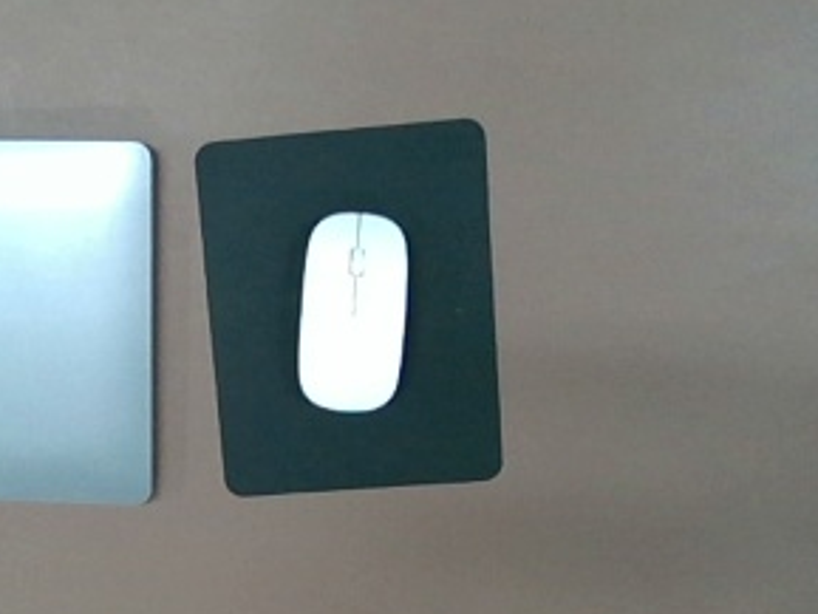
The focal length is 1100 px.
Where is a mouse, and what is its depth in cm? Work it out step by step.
Location: (355, 273)
Edges: (345, 412), (360, 212)
Size in pixels = sqrt((360 - 345)**2 + (412 - 212)**2) = 201 px
Actual size ~ 11.4 cm
Depth = focal length * actual size / size in pixels = 1100 * 11.4 / 201 = 62.4 cm
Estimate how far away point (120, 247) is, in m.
0.629
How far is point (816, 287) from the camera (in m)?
0.619
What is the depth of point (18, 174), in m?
0.628
